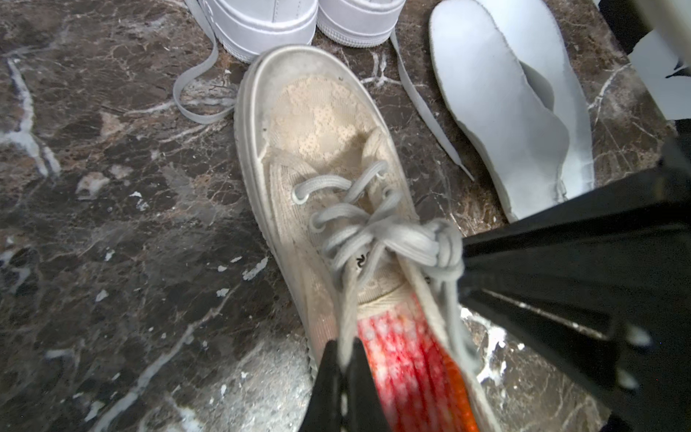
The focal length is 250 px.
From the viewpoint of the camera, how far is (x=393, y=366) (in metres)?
0.110

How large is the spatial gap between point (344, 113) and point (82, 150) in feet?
0.507

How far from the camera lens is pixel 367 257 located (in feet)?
0.328

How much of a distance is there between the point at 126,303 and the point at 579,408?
1.115ft

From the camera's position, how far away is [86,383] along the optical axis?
0.400 feet

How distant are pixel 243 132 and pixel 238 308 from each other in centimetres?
9.7

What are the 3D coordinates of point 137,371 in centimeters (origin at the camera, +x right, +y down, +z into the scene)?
(-11.0, 7.7, 12.9)

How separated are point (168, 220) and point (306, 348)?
4.40 inches

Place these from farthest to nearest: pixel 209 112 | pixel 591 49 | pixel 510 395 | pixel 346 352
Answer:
pixel 591 49
pixel 510 395
pixel 209 112
pixel 346 352

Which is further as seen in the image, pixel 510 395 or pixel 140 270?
pixel 510 395

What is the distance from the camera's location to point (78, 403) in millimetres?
120

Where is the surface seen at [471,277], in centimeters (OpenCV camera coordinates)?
(5.1, 2.3, 10.3)

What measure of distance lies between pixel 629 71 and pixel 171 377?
598 mm

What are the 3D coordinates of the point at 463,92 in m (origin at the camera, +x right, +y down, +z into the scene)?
(0.108, -0.107, 0.227)

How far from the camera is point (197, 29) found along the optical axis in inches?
6.80

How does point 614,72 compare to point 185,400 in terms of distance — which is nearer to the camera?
point 185,400

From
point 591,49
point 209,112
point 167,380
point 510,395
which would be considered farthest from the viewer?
point 591,49

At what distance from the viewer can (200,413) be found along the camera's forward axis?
0.442 ft

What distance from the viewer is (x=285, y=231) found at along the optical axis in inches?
4.55

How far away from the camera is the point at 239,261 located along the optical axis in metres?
0.154

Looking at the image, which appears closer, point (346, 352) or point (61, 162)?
point (346, 352)

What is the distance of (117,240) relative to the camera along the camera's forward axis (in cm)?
13.6

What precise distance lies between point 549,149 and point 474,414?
219 mm
